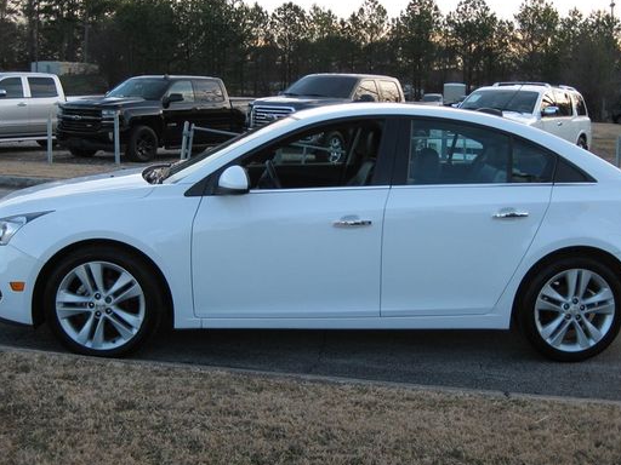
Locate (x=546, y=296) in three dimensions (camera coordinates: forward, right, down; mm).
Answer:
(5304, 1477, 399)

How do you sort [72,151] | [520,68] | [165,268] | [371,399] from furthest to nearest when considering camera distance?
1. [520,68]
2. [72,151]
3. [165,268]
4. [371,399]

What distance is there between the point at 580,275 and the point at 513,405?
1452mm

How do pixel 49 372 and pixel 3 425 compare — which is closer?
pixel 3 425

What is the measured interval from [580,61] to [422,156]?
2513 inches

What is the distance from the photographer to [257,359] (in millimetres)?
5438

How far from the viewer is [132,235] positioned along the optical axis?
508 cm

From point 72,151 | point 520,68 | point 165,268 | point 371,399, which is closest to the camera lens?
point 371,399

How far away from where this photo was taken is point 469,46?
2723 inches

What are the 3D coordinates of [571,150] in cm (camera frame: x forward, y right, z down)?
(544, 168, -53)

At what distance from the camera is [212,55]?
7016 centimetres

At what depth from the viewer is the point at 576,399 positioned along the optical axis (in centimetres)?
442

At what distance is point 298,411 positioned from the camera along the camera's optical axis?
13.1ft

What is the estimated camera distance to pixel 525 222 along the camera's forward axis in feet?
17.2

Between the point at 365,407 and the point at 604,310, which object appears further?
the point at 604,310

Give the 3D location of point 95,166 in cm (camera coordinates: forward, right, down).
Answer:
(1701, -429, -132)

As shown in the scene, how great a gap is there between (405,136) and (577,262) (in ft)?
4.38

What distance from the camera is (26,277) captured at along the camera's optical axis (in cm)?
516

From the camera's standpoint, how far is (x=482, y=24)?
68.9 metres

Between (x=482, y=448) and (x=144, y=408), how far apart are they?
154cm

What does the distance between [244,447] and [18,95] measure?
17.3 m

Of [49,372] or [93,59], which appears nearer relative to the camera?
[49,372]

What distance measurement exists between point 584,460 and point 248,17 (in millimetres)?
69267
